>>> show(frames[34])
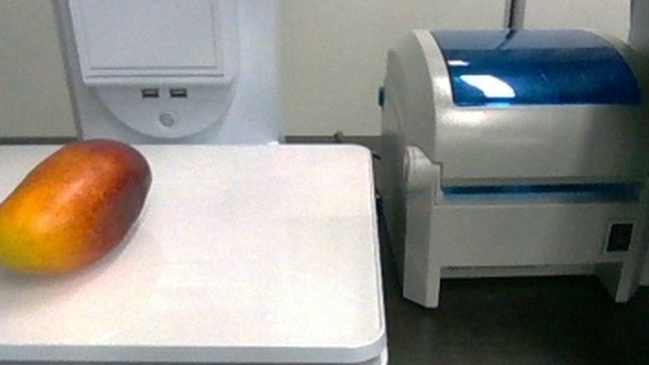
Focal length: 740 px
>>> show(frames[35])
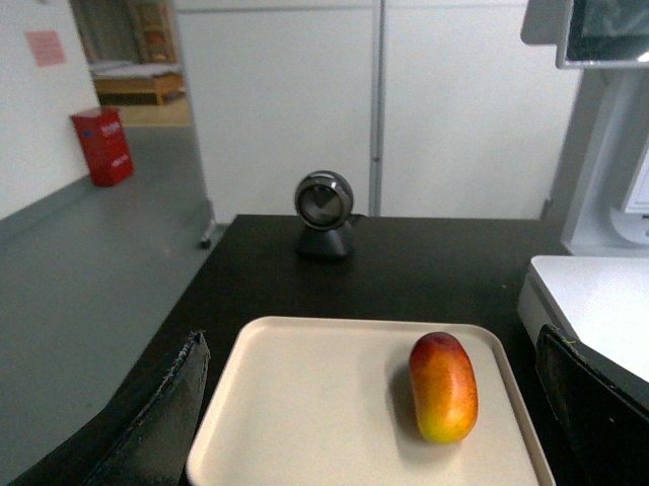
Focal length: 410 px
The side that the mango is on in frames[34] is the left.
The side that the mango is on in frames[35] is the right.
